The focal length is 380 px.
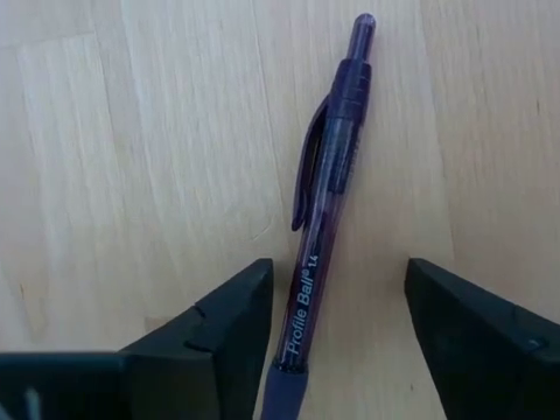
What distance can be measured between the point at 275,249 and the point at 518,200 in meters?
0.068

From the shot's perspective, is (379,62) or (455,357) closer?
(455,357)

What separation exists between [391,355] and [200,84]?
0.093 m

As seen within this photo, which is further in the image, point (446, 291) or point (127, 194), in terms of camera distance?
point (127, 194)

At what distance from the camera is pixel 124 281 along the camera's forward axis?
0.373 ft

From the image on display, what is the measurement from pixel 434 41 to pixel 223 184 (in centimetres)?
6.9

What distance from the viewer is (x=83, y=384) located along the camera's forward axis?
0.037m

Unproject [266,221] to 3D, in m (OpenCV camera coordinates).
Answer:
(-0.004, 0.003, 0.107)

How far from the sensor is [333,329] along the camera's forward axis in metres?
0.106

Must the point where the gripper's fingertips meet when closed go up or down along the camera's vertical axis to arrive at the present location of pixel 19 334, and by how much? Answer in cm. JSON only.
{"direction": "down", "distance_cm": 1.8}

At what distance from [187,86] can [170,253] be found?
1.88 inches

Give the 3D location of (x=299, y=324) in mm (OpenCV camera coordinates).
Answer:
(5, 31, 100)

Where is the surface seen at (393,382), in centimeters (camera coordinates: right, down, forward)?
(3.2, 4.9, 10.5)

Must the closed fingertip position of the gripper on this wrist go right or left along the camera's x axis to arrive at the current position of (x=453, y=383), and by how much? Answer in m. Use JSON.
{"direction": "right", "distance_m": 0.018}

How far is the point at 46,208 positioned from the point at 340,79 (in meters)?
0.093

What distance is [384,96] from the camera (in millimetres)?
101

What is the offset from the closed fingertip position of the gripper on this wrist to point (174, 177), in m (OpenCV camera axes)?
(-0.047, -0.029, 0.002)

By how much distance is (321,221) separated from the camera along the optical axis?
98 mm

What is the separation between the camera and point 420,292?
3.49 inches

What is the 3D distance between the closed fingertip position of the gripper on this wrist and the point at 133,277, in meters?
0.060

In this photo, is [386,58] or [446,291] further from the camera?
[386,58]

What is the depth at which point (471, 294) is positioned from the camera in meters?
0.079

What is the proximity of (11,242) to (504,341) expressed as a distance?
0.132m

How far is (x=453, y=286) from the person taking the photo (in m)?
0.083

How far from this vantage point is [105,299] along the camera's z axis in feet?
0.377
